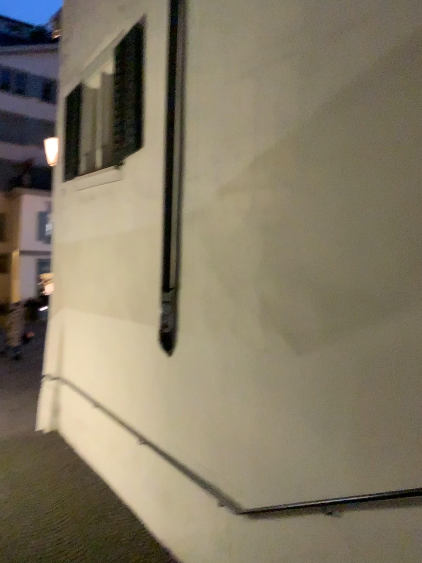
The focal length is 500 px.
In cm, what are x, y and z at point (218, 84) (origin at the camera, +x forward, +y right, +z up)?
(394, 6, 157)

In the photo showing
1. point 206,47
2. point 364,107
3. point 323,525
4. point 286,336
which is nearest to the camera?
point 364,107

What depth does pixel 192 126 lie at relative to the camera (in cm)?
433

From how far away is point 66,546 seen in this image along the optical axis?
4.49m

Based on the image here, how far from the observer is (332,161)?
112 inches

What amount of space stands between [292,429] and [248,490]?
2.41ft

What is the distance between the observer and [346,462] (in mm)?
2759

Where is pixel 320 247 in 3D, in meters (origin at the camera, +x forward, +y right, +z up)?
(2.96, 0.65, 0.20)

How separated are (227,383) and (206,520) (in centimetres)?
119

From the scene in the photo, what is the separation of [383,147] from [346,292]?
80 cm

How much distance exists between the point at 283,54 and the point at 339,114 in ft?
2.42

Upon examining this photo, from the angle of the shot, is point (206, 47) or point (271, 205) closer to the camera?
point (271, 205)

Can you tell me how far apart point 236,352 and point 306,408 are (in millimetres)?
810

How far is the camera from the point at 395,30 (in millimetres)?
2438

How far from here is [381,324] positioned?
8.42 feet

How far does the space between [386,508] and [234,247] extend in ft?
6.54

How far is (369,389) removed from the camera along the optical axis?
8.62ft

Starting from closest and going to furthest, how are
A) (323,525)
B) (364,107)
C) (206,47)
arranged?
(364,107) < (323,525) < (206,47)

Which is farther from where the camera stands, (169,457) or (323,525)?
(169,457)

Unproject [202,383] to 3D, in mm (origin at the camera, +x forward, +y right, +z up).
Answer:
(4173, -76, -848)

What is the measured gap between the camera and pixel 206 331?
13.5ft

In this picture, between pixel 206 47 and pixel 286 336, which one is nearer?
pixel 286 336

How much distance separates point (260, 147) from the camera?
11.3 ft
